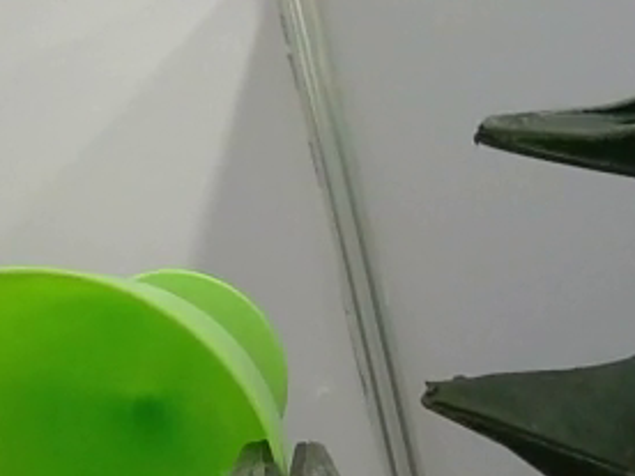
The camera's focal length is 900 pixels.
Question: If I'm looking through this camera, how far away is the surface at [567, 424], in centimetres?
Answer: ~26.5 centimeters

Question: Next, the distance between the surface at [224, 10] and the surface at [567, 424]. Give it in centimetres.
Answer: ~73.9 centimeters

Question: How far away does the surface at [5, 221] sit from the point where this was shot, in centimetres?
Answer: ~73.9 centimeters

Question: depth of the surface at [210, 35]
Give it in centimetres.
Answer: ~91.1 centimeters

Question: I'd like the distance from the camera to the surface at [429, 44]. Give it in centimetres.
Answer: ~87.1 centimeters

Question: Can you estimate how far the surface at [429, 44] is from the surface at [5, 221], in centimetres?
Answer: ~41.8 centimeters

